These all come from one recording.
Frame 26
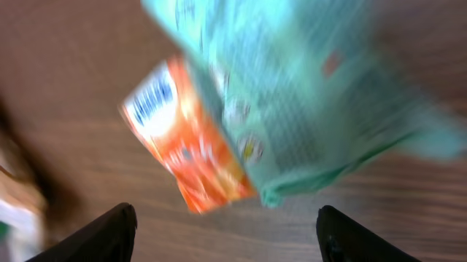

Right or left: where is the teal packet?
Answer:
right
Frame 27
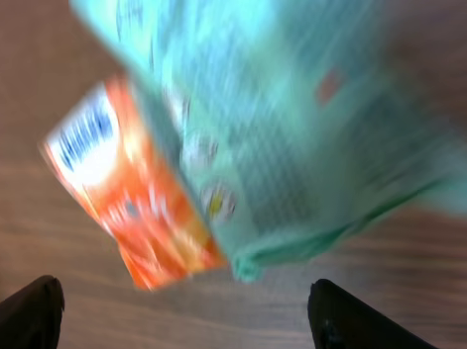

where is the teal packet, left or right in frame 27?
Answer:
right
